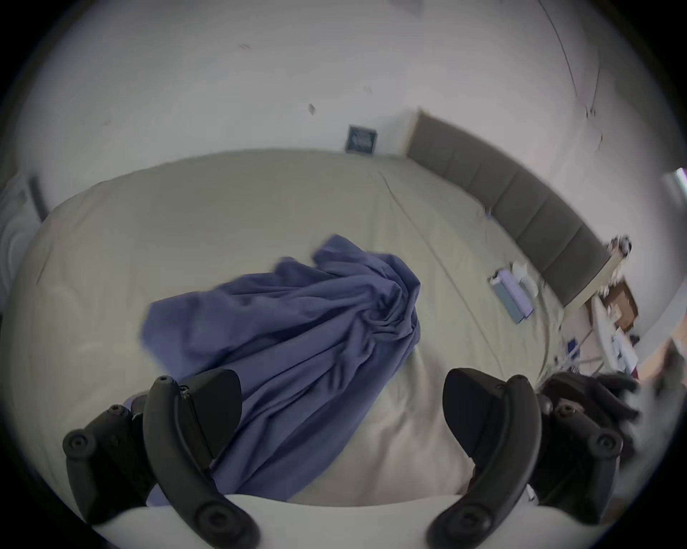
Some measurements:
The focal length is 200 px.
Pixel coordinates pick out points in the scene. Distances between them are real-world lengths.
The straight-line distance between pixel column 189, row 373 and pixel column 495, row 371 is 21.2 in.
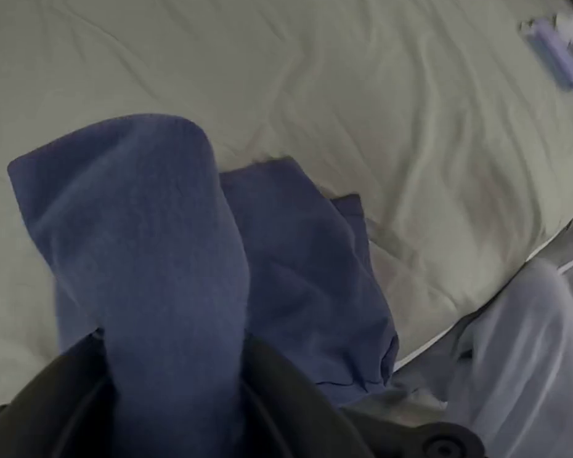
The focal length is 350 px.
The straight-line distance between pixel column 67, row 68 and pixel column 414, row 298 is 14.6 in.
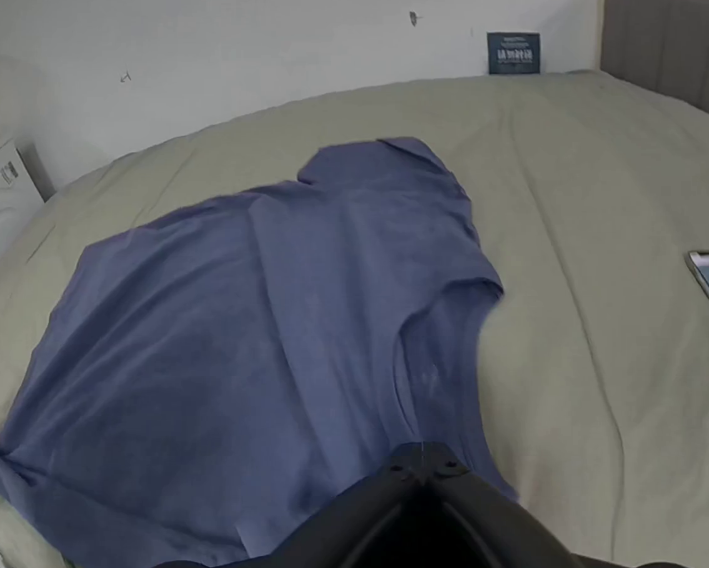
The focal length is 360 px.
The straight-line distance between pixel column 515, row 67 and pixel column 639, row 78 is 16.2 in.
